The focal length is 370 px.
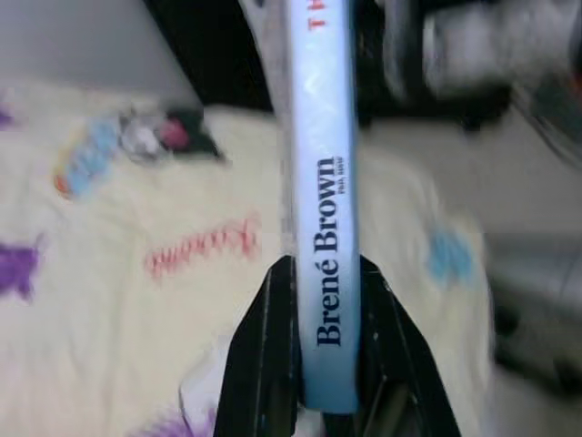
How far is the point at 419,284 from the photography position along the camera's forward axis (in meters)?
0.368

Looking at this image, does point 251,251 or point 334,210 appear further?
point 251,251

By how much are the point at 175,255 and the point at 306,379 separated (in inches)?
14.79

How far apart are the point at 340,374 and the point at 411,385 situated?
0.014 meters

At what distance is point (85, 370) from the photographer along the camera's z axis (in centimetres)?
35.1

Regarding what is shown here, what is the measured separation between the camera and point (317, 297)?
2.91 inches

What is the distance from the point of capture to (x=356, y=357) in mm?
73

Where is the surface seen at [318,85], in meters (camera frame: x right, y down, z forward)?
(0.005, -0.026, 0.074)

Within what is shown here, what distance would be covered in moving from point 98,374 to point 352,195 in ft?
1.221

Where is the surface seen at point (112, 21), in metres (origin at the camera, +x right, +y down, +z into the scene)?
(-0.438, -0.474, 0.894)

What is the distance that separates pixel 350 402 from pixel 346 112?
57mm

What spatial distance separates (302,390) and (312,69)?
63mm

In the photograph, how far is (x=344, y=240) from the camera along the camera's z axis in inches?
2.89

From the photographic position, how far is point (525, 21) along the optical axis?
0.258 meters

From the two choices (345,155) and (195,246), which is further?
(195,246)

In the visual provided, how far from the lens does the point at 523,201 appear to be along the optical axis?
2.850 feet

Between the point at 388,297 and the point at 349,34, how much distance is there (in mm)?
56

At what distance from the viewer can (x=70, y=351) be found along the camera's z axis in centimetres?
36.0

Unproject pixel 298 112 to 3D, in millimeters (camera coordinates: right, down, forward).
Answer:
(1, -21, 74)

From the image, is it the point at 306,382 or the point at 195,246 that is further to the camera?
the point at 195,246

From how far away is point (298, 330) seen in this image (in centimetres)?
7.5
